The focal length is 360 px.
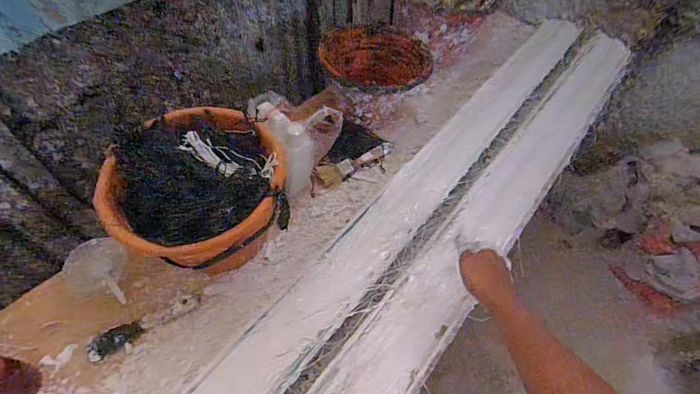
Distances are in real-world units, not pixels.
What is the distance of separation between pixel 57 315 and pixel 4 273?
62.1 cm

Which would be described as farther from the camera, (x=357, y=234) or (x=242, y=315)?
(x=357, y=234)

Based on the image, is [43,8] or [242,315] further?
[43,8]

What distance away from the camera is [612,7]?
1.138m

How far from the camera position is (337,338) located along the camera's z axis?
58.0 centimetres

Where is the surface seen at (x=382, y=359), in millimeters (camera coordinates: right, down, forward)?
(50, 251, 565)

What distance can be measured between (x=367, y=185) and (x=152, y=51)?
0.753 metres

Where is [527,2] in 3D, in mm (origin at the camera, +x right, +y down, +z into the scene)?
(674, -739, 1386)

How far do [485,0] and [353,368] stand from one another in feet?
3.076

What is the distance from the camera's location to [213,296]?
2.093 ft

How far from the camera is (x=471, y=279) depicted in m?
0.528

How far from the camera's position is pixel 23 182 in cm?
93.5

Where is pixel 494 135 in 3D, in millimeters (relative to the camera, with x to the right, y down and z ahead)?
(349, -148, 877)

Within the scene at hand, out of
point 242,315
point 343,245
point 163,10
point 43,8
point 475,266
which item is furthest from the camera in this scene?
point 163,10

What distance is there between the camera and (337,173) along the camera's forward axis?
0.822 meters

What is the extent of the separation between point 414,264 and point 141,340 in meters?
0.486

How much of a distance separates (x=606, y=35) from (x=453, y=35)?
0.568 metres

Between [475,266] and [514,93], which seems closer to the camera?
[475,266]

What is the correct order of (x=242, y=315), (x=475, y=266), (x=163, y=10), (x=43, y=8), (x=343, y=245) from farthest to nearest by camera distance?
(x=163, y=10)
(x=43, y=8)
(x=343, y=245)
(x=242, y=315)
(x=475, y=266)

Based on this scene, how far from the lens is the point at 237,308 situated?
610 millimetres

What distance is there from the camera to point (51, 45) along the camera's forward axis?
84.9cm

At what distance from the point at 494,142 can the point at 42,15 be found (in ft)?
3.463

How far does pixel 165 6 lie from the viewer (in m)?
1.001
